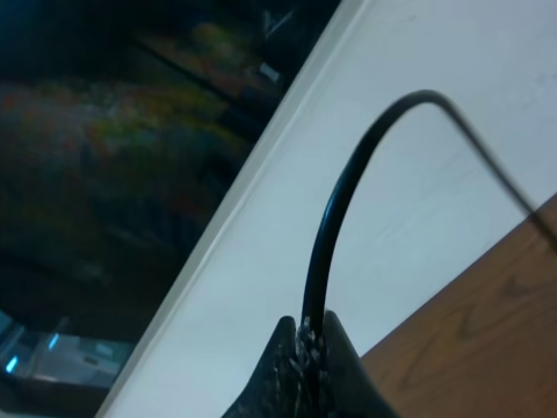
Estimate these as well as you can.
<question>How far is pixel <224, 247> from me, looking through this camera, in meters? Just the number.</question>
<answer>0.616</answer>
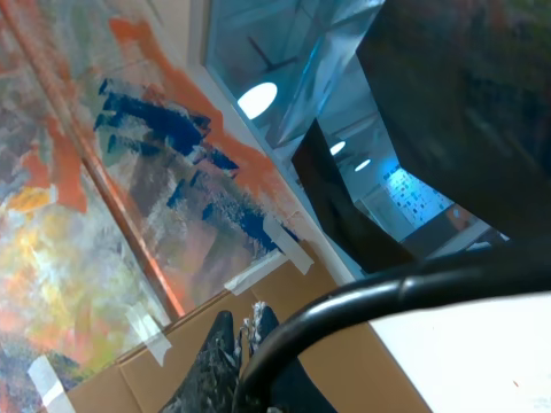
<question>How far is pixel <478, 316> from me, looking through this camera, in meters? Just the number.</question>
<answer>0.712</answer>
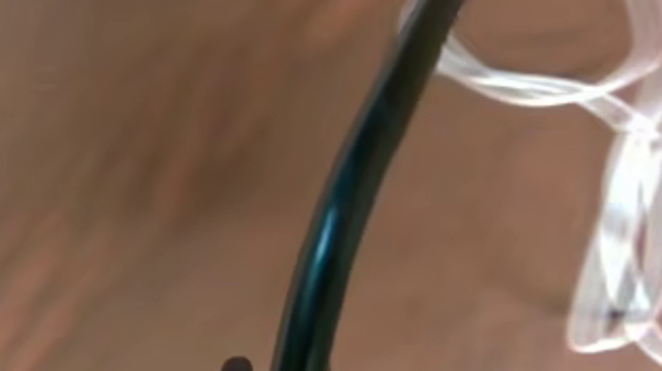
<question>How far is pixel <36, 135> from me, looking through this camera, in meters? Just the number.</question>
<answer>0.327</answer>
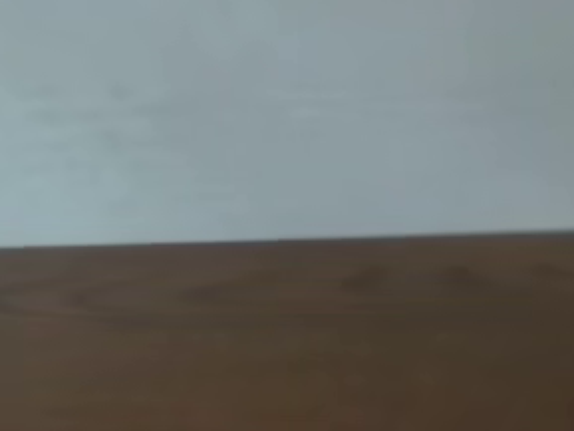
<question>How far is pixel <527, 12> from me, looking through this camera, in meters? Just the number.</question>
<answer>0.556</answer>
